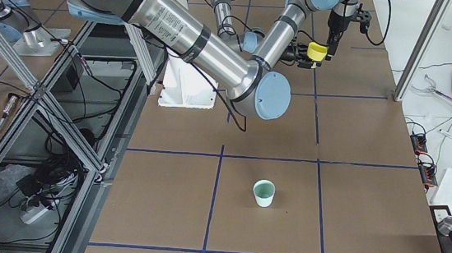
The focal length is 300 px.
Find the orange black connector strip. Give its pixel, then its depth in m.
(427, 172), 1.283 m
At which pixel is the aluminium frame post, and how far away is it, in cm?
(444, 4), 105.4 cm
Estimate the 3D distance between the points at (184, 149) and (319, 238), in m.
0.648
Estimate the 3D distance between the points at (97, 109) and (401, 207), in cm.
232.5
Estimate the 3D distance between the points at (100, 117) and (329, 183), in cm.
197.5
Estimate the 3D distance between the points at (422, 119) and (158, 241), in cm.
134.3
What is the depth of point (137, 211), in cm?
111.1
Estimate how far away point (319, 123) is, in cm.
136.1
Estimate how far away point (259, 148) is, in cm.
127.7
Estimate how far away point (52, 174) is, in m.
1.998
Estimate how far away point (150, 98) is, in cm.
144.8
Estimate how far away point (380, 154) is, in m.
1.263
